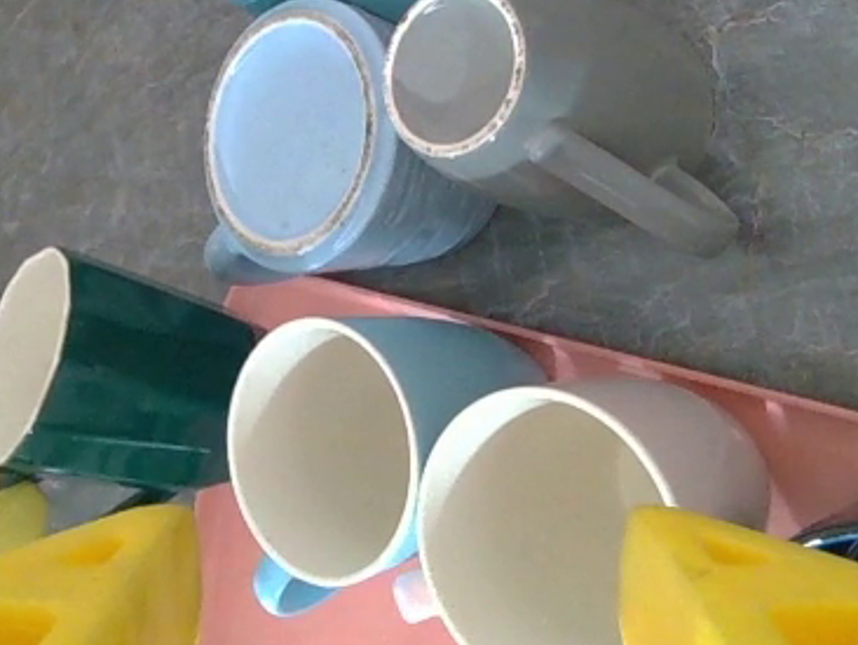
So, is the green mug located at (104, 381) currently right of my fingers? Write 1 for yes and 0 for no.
0
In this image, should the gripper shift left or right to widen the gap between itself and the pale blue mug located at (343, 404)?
right
